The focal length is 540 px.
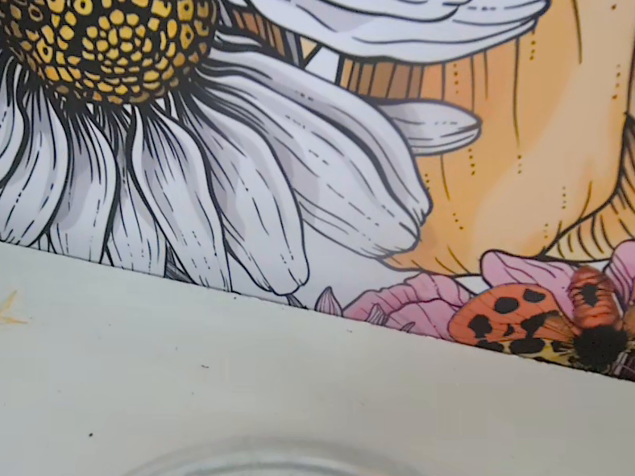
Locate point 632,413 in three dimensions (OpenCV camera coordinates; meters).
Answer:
(0.144, 0.077, 0.258)

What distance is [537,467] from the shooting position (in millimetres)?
229

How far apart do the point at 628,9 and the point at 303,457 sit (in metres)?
0.192

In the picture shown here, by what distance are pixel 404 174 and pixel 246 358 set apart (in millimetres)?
107

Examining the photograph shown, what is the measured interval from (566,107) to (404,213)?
76 millimetres

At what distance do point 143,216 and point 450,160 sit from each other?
0.157 metres

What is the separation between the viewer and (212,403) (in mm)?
230

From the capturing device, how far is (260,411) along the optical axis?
231 mm

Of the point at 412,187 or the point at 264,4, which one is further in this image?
the point at 412,187

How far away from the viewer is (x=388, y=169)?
0.252 metres

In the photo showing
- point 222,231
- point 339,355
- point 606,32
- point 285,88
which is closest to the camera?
point 606,32

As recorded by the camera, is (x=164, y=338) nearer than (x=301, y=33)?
No

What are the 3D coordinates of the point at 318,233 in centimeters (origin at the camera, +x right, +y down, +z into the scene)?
(-0.1, 0.0, 27.7)

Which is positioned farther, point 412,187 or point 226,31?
point 412,187

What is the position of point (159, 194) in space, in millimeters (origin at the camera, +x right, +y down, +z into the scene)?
(-83, -20, 276)

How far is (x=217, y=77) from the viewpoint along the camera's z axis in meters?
0.238

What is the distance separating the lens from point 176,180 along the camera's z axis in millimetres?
270

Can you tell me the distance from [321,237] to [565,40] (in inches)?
5.01

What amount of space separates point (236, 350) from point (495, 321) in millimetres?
137

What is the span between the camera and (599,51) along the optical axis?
212 millimetres

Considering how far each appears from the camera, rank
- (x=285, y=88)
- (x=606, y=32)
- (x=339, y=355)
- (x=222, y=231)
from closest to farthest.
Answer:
(x=606, y=32)
(x=285, y=88)
(x=339, y=355)
(x=222, y=231)

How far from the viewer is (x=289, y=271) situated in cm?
29.2

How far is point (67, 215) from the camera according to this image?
29.2cm
